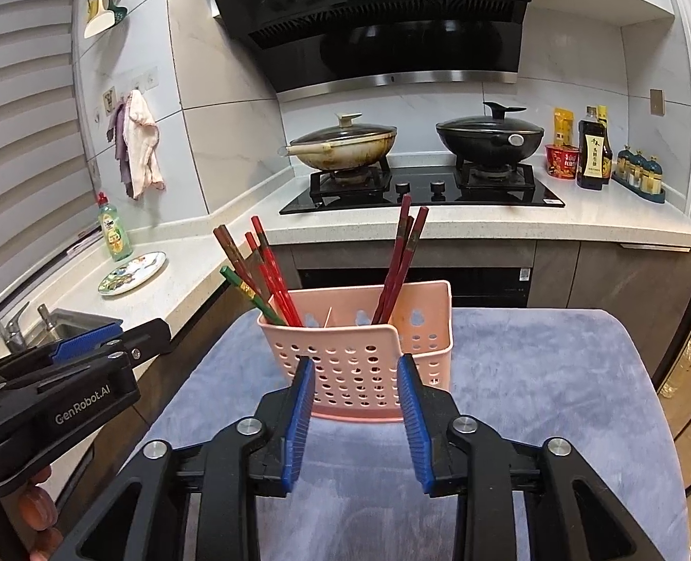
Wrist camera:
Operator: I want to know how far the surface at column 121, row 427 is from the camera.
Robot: 37.5 centimeters
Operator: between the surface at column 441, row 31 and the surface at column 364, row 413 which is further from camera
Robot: the surface at column 441, row 31
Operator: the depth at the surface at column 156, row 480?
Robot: 5.6 centimeters
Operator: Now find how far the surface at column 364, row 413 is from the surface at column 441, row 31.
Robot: 105.9 centimeters
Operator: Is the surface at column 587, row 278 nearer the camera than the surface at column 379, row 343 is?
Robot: nope
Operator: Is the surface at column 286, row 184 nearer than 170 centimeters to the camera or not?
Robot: yep
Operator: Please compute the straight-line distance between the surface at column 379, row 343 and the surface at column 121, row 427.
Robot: 43.9 centimeters
